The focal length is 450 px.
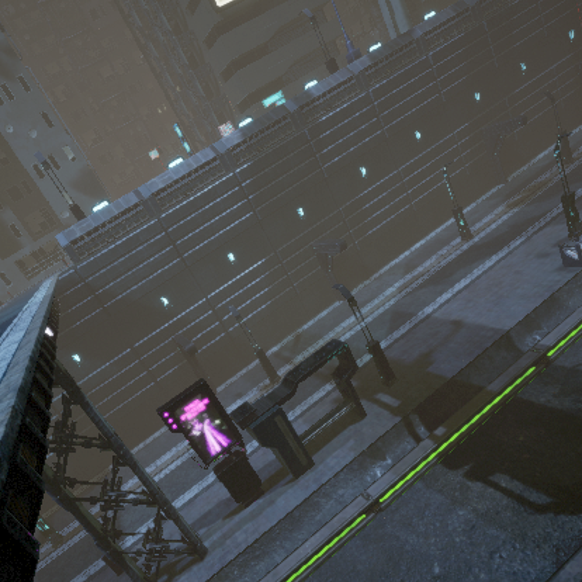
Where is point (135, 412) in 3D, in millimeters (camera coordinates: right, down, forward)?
(-10544, 8273, 28764)

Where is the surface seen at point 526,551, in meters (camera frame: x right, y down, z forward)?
(7.11, 7.98, 13.57)

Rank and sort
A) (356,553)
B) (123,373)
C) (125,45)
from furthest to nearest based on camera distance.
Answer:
1. (125,45)
2. (123,373)
3. (356,553)

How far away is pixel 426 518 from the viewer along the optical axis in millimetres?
15999

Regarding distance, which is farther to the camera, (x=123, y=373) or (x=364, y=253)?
(x=364, y=253)

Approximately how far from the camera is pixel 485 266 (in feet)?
95.8

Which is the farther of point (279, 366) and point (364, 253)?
point (364, 253)

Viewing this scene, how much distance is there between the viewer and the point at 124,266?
1093 inches

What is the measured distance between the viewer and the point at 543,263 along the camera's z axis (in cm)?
2639

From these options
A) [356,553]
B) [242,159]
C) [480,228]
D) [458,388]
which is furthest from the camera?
[480,228]

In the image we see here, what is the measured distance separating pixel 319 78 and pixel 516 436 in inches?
1523

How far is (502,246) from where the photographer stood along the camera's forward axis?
30.6 m

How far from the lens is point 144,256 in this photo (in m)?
28.3

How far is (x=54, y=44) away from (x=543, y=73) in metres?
56.5

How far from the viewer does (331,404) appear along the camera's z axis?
23.2 meters

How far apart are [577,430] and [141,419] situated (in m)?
24.1

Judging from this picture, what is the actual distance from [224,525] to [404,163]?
29815 millimetres

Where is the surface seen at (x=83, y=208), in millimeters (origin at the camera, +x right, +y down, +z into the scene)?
(-18454, -7116, 39307)

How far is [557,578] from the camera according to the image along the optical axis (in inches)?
469

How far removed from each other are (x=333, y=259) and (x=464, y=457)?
63.7ft

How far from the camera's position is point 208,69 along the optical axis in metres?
46.3

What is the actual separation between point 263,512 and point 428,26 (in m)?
36.8

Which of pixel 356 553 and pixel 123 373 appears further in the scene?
pixel 123 373
